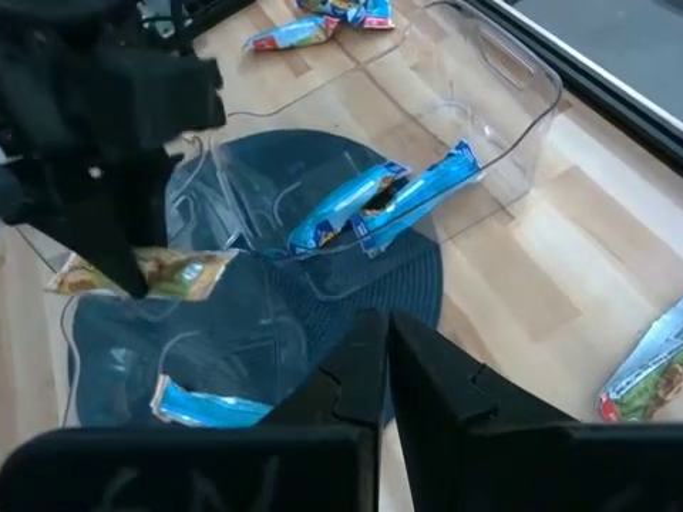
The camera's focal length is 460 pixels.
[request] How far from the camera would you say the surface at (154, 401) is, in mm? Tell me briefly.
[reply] Relative to the camera, the surface at (154, 401) sits at a depth of 392 mm.
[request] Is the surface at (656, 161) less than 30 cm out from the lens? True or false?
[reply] False.
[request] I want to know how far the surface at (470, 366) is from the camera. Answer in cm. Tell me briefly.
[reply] The camera sees the surface at (470, 366) at a depth of 7.5 cm.
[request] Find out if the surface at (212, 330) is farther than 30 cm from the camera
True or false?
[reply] True.
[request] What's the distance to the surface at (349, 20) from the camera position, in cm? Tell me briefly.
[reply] The surface at (349, 20) sits 56.1 cm from the camera.
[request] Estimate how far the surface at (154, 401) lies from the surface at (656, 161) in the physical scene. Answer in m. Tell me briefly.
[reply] Straight-line distance, the surface at (656, 161) to the surface at (154, 401): 0.471 m.
